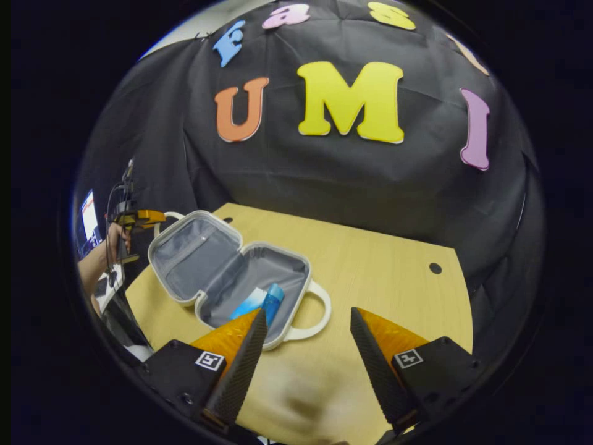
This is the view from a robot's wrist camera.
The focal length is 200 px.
(1) Report the depth value at the suitcase at [233, 272].
Solution: 0.483 m
(2) The point at [201, 351] is how far from the camera?
Solution: 0.068 m
(3) Tell me how far into the scene the point at [277, 118] sits, measured from the camera.
Solution: 0.676 m
